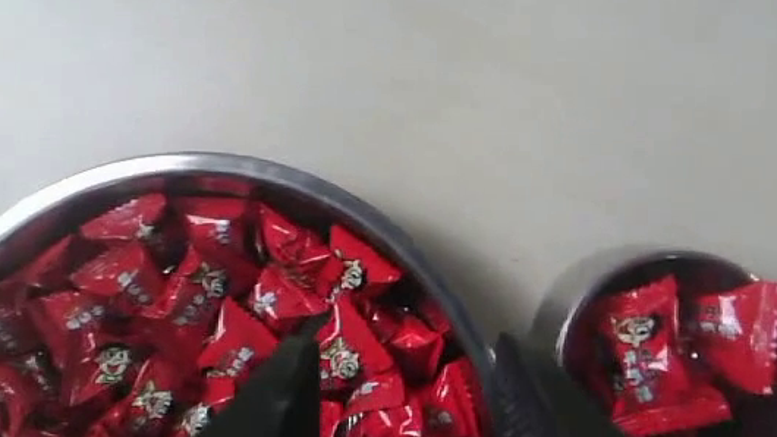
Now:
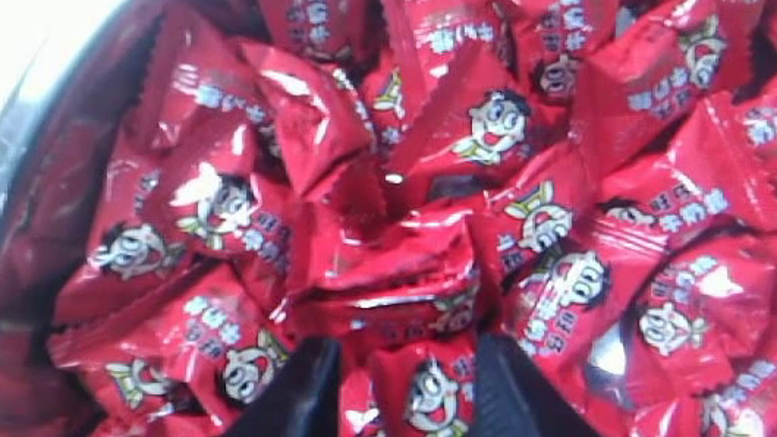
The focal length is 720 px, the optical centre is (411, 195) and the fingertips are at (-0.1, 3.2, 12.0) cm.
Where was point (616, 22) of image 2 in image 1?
[162, 280]
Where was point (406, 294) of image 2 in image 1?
out of view
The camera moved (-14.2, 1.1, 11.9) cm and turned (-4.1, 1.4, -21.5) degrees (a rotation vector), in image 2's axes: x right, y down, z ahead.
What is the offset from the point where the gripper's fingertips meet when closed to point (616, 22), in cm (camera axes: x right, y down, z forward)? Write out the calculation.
Match in image 1: (162, 280)
Lens distortion: small
Corrected for the turn = (162, 280) rotated by (4.1, -1.4, 21.5) degrees = (138, 129)
Parallax in x = 138 - 616 = -478 px
Pixels from centre = 138 - 411 = -273 px
Depth = (focal length * move right - pixels from centre * move ahead) / parallax = (720 * (-14.2) - (-273) * 11.9) / (-478) = (-10224 - (-3248.7)) / (-478) = -6975.3 / (-478) = 14.6 cm
Right of the camera = (x - centre x) * depth / focal length = (616 - 411) * 14.6 / 720 = 4.2 cm
Down from the camera = (y - centre y) * depth / focal length = (22 - 195) * 14.6 / 720 = -3.5 cm
From the fingertips = (right, down, depth) - fingertips = (4.2, -3.5, 14.6) - (-0.1, 3.2, 12.0) = (4.3, -6.7, 2.6) cm
Is that point where the fingertips would close? no
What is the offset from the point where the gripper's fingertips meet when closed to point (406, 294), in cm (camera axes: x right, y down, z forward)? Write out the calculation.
Match in image 1: out of view, so can't triangulate
Depth ≈ 13.2 cm
Right of the camera = (x - centre x) * depth / focal length = (406 - 411) * 13.2 / 720 = -0.1 cm
Down from the camera = (y - centre y) * depth / focal length = (294 - 195) * 13.2 / 720 = 1.8 cm
From the fingertips = (right, down, depth) - fingertips = (-0.1, 1.8, 13.2) - (-0.1, 3.2, 12.0) = (0.0, -1.4, 1.2) cm
Is that point where the fingertips would close? no
